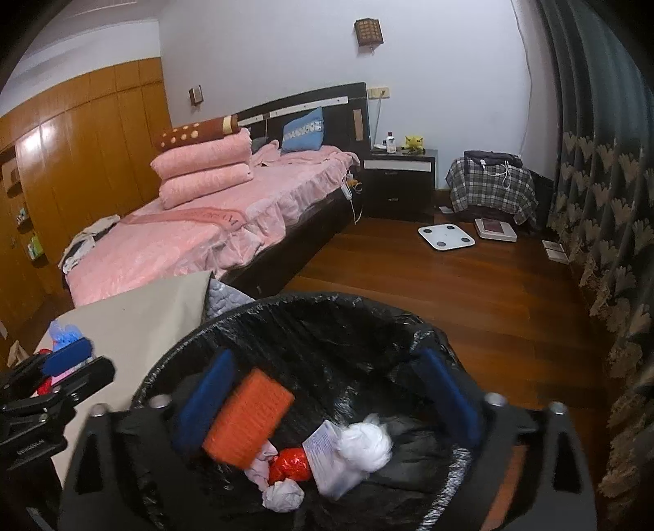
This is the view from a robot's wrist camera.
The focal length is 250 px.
Which is nearer in depth, the plaid-covered seat seen at 491,188 or the red wrapper seen at 290,466?

red wrapper

How far away does the black bag seen at 311,306 sit from the point where this was shot, in meters? Number only.

0.31

Which object, the pink bed seen at 196,229 or the white scale seen at 446,237, has more distance to the camera?

white scale

How far off is the white bag seen at 366,445 from whoever took this picture, in meters? Number only.

0.23

i need the depth for the spot at 234,179
Measure in meters. Number only.

1.29

How far does the camera sit from the spot at 364,286, in meters? Number only.

1.16

Of the two, the spot at 406,273 and the dark nightstand seen at 399,184, which one is farther back?

dark nightstand seen at 399,184

